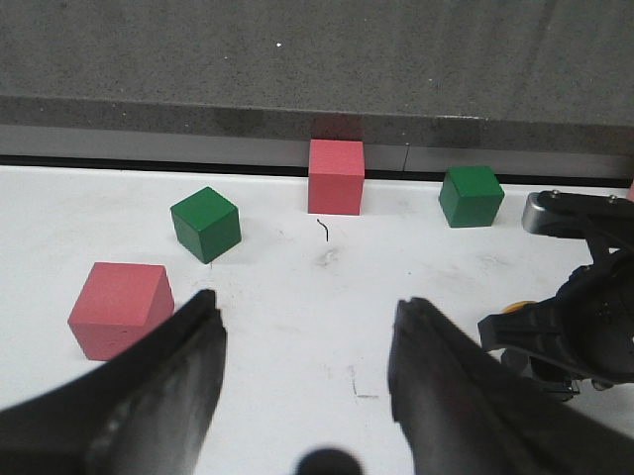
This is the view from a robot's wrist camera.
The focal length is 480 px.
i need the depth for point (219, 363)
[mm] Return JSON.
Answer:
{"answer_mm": 110}
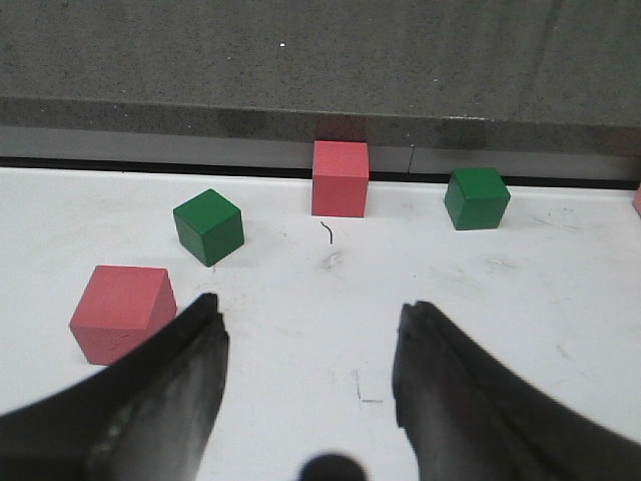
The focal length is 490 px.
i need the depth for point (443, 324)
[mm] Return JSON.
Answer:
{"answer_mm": 101}
